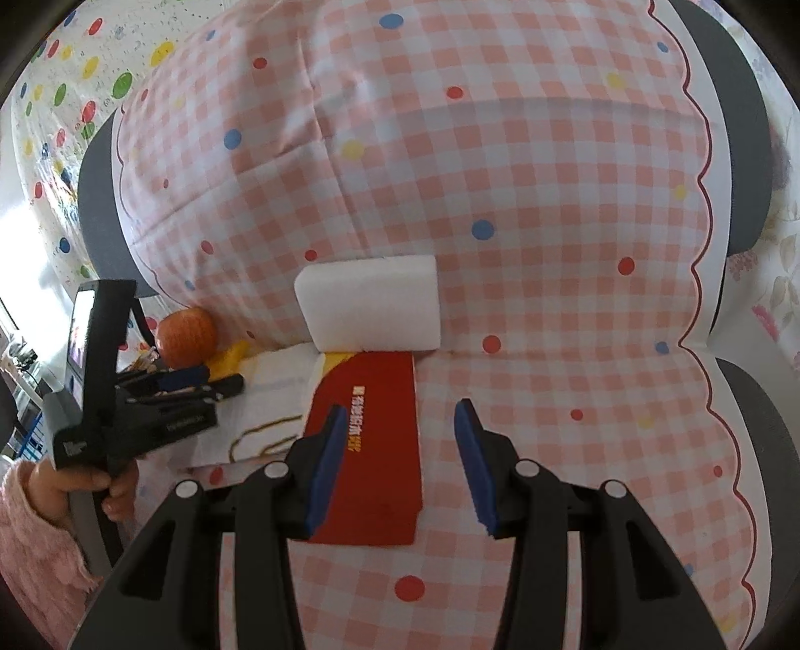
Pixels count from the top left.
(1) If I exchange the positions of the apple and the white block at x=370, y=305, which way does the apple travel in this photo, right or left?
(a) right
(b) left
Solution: a
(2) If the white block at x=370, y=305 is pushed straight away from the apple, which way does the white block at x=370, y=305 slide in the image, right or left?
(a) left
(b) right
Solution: b
